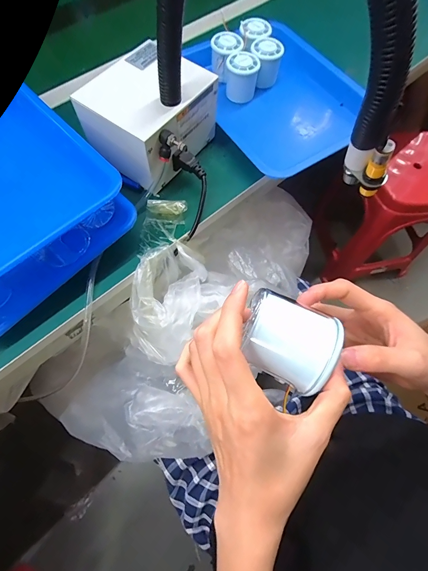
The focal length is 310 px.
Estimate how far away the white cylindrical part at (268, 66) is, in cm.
54.2
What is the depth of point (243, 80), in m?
0.504
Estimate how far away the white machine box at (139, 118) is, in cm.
44.8
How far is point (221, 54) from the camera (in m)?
0.519
